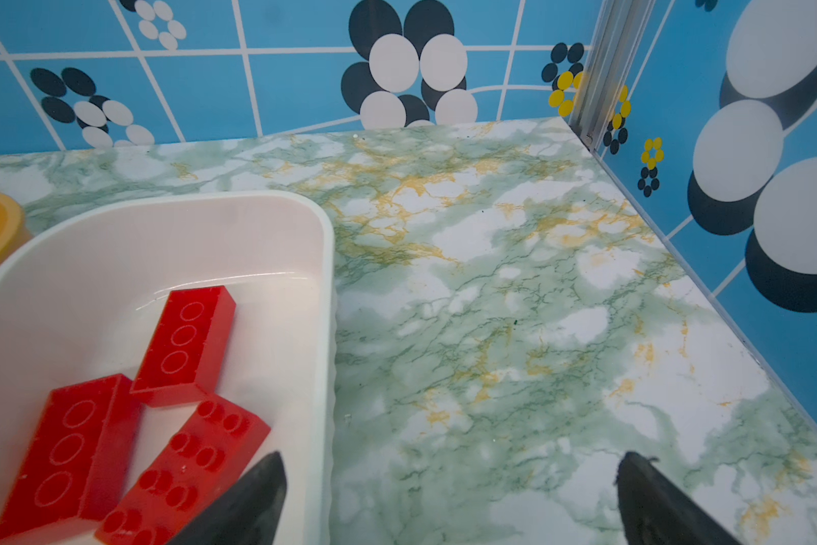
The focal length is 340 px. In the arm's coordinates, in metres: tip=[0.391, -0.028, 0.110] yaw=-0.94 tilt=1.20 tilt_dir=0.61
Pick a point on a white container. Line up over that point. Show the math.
White container: at (55, 325)
Going straight down, the gripper lands at: (435, 528)
Gap right in the picture ≈ -0.213 m
Gap up in the picture ≈ 0.084 m
Picture right, in the arm's axes = (cos(yaw), sin(yaw)) = (cos(-0.94), sin(-0.94)) = (0.590, -0.808)
Picture up, in the arm's axes = (-sin(yaw), cos(yaw)) = (0.808, 0.590)
Move = gap right × picture right + gap up × picture up = -0.213 × (0.590, -0.808) + 0.084 × (0.808, 0.590) = (-0.058, 0.222) m
New position = tip + move = (0.391, -0.028) + (-0.058, 0.222) = (0.333, 0.194) m
Length of the move = √((-0.058)² + 0.222²) = 0.229 m
Lined up to begin with (within 0.02 m)? 0.229 ≥ 0.02, so no
